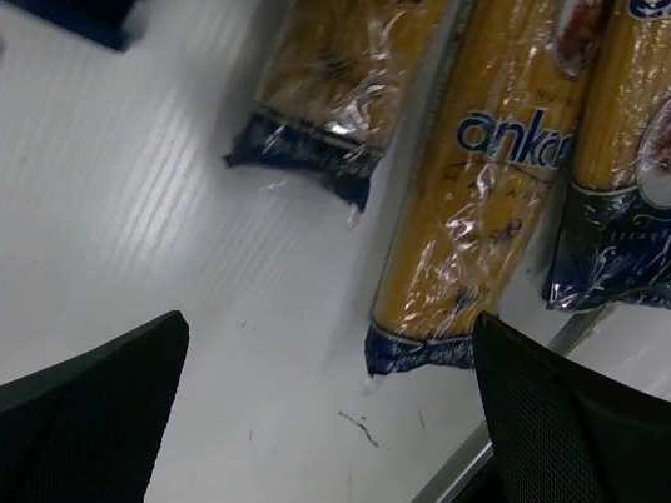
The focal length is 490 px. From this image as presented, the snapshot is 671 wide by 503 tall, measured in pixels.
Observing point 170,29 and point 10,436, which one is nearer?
point 10,436

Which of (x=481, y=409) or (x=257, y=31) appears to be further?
(x=481, y=409)

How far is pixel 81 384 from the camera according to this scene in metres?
0.094

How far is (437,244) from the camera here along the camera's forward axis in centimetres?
22.4

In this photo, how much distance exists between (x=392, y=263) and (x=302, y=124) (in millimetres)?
83

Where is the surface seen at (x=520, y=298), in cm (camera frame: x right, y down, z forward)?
(10.3, 2.6, 27.2)

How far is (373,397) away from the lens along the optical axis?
0.962 ft

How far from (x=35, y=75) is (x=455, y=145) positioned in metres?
0.176

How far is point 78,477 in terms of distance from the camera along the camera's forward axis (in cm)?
9.2

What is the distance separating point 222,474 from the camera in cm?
30.7

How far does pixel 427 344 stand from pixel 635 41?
155mm

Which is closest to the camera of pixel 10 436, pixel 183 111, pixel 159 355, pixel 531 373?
pixel 10 436

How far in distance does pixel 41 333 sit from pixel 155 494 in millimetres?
131

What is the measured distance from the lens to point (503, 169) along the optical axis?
20.9 centimetres

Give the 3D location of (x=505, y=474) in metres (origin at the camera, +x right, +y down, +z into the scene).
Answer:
(0.042, 0.056, 0.120)

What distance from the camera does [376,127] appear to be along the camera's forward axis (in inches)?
7.49

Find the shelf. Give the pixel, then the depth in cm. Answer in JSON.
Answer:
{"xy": [84, 123], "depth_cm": 21.4}

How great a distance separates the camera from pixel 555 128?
208mm
